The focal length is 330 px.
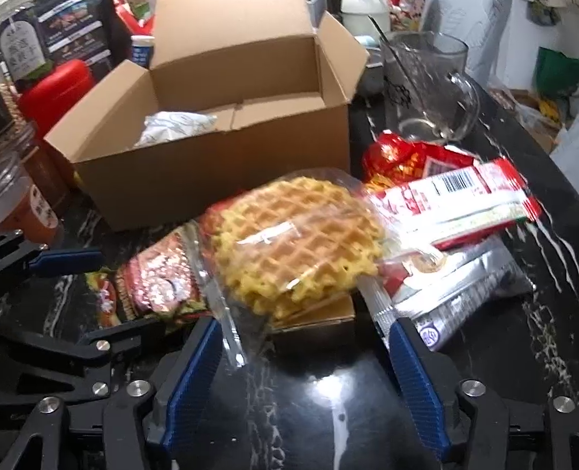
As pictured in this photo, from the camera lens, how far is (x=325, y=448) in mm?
149

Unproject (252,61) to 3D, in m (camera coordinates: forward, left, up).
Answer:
(0.399, 0.052, 0.233)

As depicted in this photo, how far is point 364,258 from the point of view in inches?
6.15

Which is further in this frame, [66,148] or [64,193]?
[64,193]

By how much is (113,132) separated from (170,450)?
0.333 metres

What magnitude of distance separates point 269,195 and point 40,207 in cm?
26.0

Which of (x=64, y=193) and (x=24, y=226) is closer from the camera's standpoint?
(x=24, y=226)

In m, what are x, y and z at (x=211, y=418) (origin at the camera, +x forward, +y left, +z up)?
(0.169, 0.047, -0.108)

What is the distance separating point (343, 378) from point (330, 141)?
164 millimetres

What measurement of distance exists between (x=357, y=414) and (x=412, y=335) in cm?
8.7

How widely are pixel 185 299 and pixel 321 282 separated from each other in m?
0.095

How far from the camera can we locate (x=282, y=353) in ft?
0.613

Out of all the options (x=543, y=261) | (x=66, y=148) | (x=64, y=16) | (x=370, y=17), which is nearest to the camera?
(x=543, y=261)

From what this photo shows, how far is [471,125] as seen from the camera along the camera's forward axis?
0.248 metres

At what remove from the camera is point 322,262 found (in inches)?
5.93

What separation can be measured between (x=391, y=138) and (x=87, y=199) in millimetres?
348

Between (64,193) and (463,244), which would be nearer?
(463,244)

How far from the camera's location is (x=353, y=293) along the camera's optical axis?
172 millimetres

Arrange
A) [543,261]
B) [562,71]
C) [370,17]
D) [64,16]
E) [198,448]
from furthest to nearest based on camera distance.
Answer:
[562,71] → [370,17] → [64,16] → [543,261] → [198,448]

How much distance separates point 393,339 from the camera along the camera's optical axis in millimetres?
112

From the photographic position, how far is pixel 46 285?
0.262 m

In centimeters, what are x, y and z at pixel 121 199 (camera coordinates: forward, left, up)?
(26.3, 14.9, 3.1)

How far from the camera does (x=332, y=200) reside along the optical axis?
0.596ft
